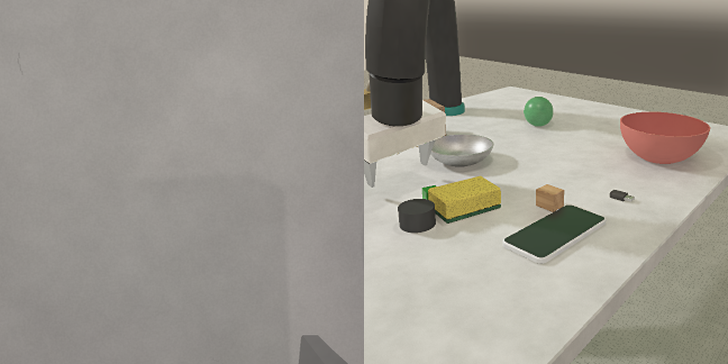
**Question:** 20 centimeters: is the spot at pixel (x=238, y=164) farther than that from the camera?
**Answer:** No.

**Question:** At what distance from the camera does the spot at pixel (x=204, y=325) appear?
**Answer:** About 12.3 centimeters.

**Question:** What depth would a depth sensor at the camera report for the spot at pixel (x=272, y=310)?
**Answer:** About 12.6 centimeters.

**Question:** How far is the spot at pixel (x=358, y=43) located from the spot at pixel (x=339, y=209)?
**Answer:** About 5.7 centimeters.

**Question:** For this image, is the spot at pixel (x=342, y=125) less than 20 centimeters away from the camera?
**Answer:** Yes.

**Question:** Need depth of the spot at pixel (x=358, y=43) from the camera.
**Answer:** About 12.5 centimeters.

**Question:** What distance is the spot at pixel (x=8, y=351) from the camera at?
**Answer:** About 11.6 centimeters.

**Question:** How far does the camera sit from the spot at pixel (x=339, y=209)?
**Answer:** About 12.7 centimeters.

